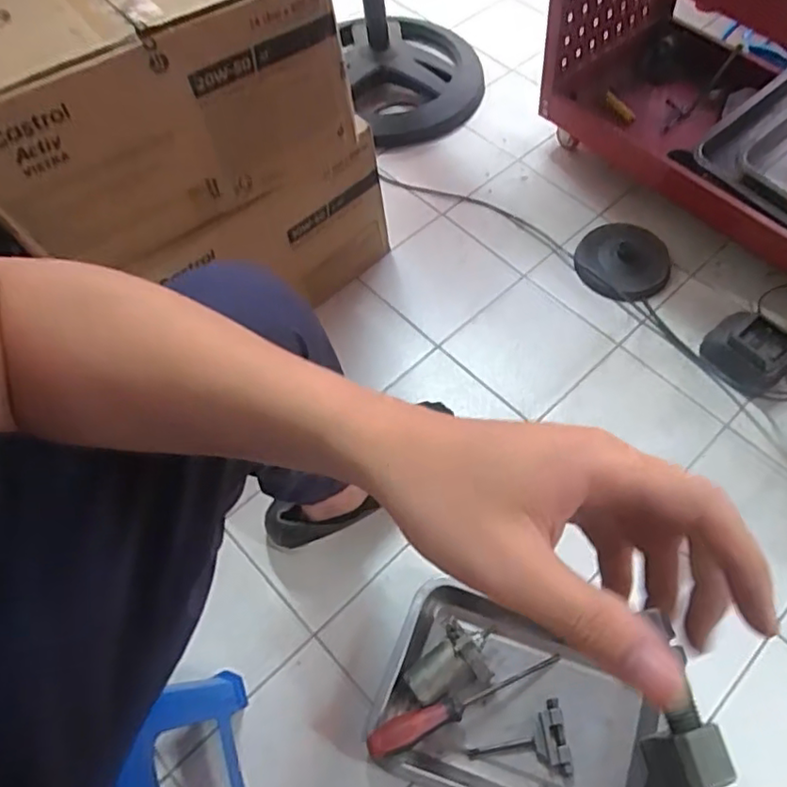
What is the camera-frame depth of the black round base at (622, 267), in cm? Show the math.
Edge pixels: (573, 262), (671, 262)
Physical size across the line of sight ≈ 16.6 cm
Size in pixels = 671 - 573 = 98 px
Focal length ≈ 610 px
Depth = focal length × physical size / size in pixels = 610 × 16.6 / 98 = 103.3 cm
